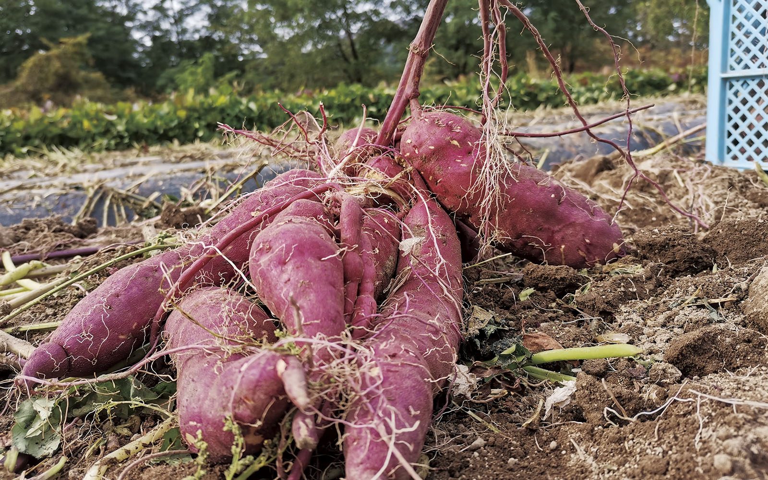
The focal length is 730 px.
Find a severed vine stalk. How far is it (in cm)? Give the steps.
Location: (576, 355)
Opposite edges: (522, 369), (641, 348)
Span in the image = sqrt((641 - 522)^2 + (369 - 348)^2) = 121 px
Actual span: about 6.4 cm
Distance from the camera = focal length * actual span / span in the image = 730 * 6.4 / 121 = 38.6 cm
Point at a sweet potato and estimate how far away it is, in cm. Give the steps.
Location: (144, 292)
Opposite edges: (25, 375), (313, 172)
Span in the image = sqrt((313 - 25)^2 + (375 - 172)^2) = 352 px
Actual span: about 20.2 cm
Distance from the camera = focal length * actual span / span in the image = 730 * 20.2 / 352 = 41.9 cm
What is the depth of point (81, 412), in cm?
39.7
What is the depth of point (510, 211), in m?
0.484
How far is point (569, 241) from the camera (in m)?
0.497
